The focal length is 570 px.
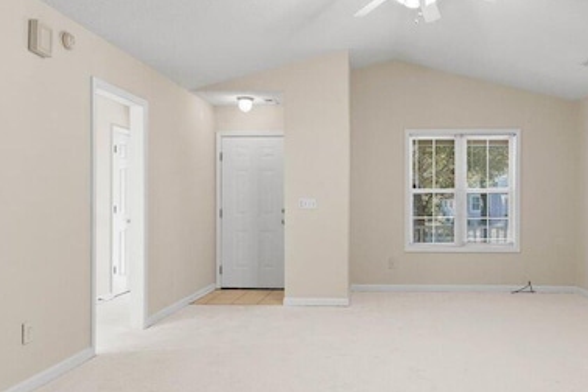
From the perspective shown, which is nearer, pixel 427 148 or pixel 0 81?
pixel 0 81

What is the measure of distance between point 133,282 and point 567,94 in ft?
17.1

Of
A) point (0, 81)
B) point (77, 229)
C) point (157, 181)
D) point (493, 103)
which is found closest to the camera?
point (0, 81)

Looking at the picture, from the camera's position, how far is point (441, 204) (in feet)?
23.3

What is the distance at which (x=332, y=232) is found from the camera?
20.0 ft

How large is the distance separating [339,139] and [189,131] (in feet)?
5.58

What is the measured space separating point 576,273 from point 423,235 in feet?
6.25

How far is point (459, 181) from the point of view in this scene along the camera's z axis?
703 centimetres

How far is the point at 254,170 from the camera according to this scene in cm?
740

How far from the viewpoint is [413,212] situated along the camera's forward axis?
7.12 m

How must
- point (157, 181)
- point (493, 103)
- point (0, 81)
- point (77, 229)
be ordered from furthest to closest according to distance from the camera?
point (493, 103) → point (157, 181) → point (77, 229) → point (0, 81)

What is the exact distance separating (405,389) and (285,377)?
789mm

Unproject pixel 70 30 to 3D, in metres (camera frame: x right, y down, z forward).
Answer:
(-1.51, -1.14, 4.06)

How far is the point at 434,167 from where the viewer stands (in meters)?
7.10

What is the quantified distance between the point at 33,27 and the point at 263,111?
12.9 feet

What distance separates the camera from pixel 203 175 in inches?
273

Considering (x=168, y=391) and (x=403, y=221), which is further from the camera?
(x=403, y=221)

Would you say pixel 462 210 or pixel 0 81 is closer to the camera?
pixel 0 81

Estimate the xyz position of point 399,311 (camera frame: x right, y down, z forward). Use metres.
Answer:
(1.08, 1.18, 5.76)

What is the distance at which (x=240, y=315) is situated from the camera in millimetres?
5793

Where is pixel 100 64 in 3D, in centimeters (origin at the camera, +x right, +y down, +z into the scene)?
(-145, -100, 446)

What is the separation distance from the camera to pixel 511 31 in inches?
195

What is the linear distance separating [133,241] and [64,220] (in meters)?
1.41
